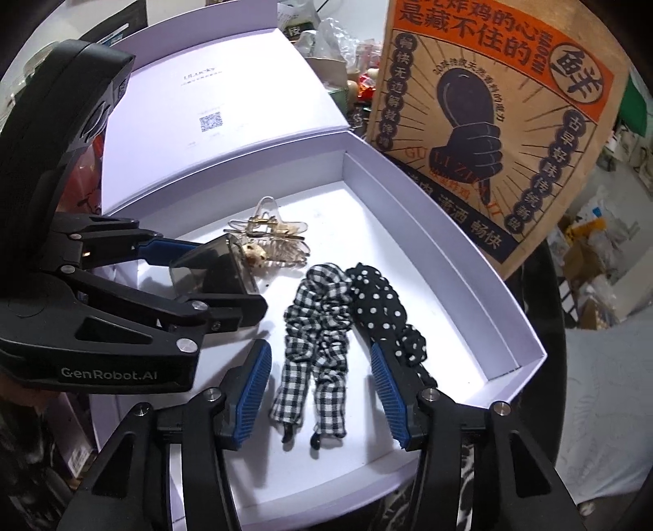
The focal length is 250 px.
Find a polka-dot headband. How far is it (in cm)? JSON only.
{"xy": [384, 302], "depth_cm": 13.9}
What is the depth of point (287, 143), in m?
0.177
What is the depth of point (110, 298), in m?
0.069
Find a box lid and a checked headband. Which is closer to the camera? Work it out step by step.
Box lid: pixel (220, 94), depth: about 17.1 cm
Checked headband: pixel (323, 319), depth: about 13.2 cm
Comparison: 13.2 < 17.1
Closer: checked headband
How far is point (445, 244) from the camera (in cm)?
14.1
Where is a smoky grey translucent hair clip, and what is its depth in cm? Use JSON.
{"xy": [216, 266], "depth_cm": 13.3}
